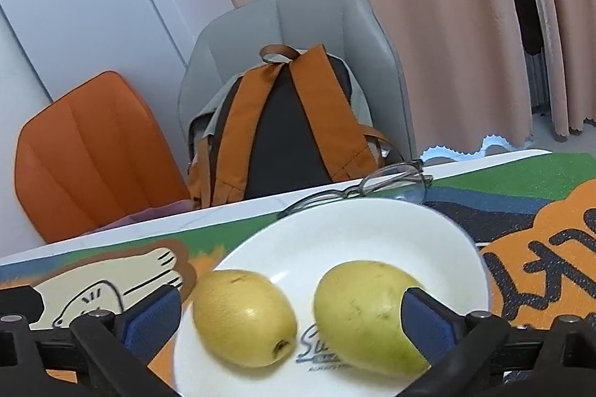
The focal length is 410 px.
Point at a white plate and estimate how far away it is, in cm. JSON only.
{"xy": [424, 243], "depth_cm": 26.6}
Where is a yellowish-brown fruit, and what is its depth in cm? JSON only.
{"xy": [244, 320], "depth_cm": 23.9}
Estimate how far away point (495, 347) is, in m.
0.075
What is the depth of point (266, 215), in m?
0.424
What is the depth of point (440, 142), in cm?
152.0
